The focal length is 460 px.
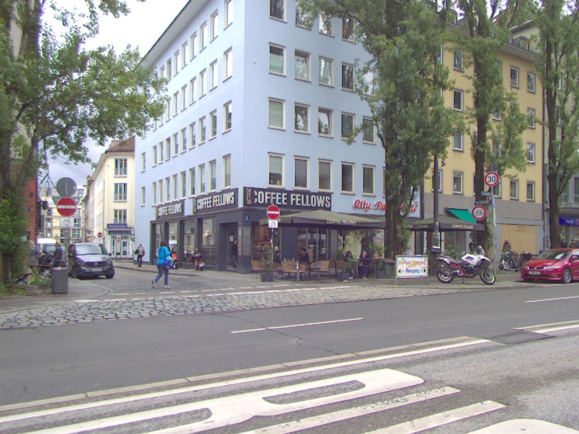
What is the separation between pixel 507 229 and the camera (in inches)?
1457

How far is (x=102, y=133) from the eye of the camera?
1474 centimetres

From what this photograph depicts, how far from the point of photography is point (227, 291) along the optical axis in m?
13.9

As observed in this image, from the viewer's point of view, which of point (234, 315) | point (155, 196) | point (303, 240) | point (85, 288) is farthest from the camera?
point (155, 196)

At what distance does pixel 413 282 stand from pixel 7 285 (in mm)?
13236

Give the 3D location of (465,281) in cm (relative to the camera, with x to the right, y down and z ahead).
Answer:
(646, 228, 1731)

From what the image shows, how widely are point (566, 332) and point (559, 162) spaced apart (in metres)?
25.3

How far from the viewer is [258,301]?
1208cm

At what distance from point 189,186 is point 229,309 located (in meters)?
21.6

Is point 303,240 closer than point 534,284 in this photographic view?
No

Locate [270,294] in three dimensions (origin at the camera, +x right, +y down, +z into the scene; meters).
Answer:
(-0.55, 2.12, 13.07)

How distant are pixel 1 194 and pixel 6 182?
503 mm

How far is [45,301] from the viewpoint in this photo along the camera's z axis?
35.8 feet

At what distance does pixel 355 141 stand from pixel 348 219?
10274 mm

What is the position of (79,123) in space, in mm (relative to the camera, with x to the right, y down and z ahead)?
(-7059, -3016, 15407)

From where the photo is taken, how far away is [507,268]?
86.1 ft

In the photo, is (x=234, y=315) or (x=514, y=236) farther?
(x=514, y=236)

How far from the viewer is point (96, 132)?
48.2 feet

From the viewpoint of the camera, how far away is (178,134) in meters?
32.7

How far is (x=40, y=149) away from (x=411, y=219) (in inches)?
726

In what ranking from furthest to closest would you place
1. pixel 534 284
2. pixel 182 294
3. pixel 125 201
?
pixel 125 201 → pixel 534 284 → pixel 182 294

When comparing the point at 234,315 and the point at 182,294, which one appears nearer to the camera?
the point at 234,315

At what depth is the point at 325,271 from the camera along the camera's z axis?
2267cm
